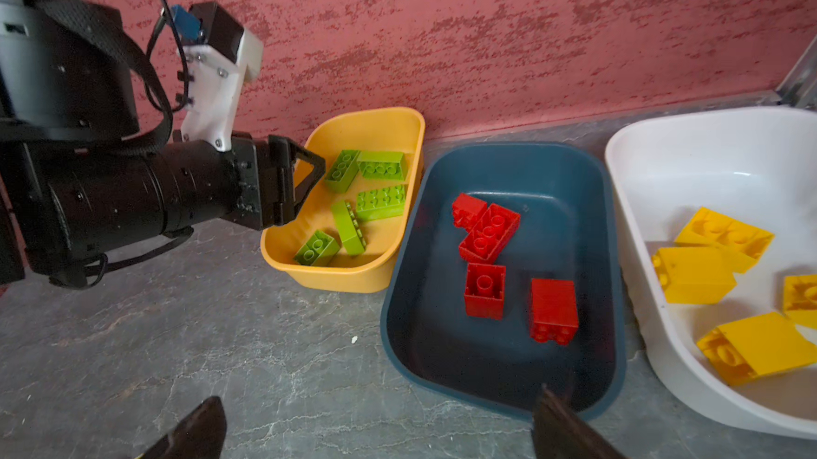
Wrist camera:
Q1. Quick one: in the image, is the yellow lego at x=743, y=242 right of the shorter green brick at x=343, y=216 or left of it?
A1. Right

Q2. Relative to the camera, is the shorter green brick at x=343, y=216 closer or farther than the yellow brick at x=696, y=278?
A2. Farther

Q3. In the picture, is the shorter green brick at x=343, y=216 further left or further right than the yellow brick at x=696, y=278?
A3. Left

